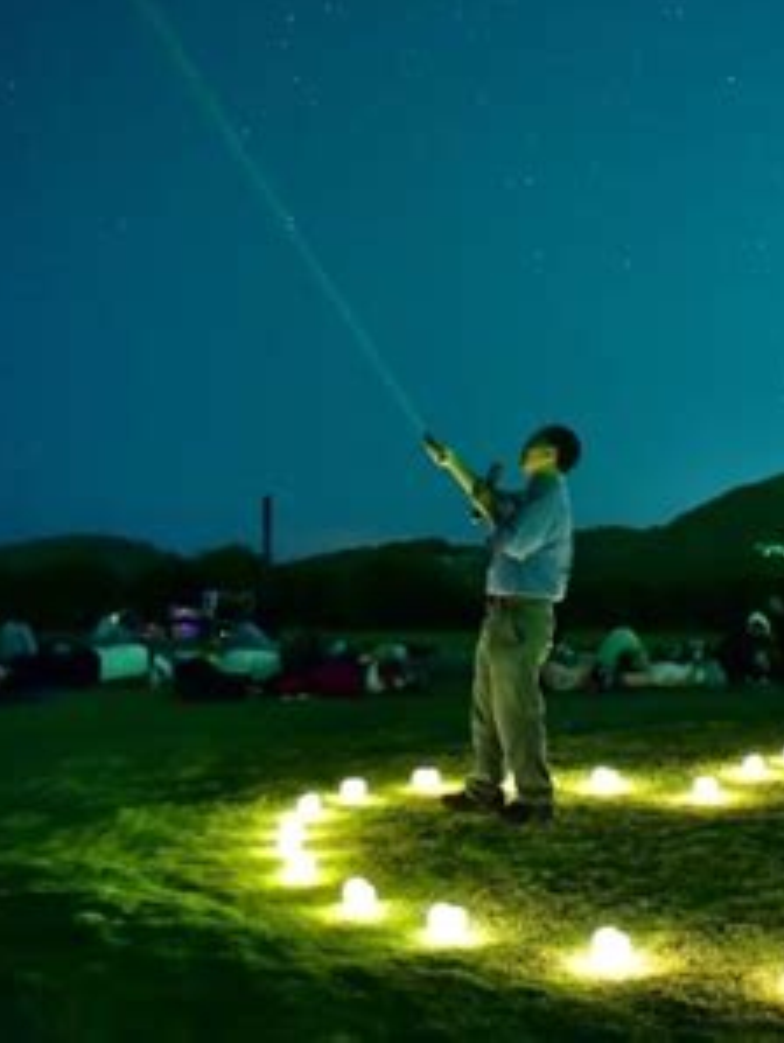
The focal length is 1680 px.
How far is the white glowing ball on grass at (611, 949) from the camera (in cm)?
640.2
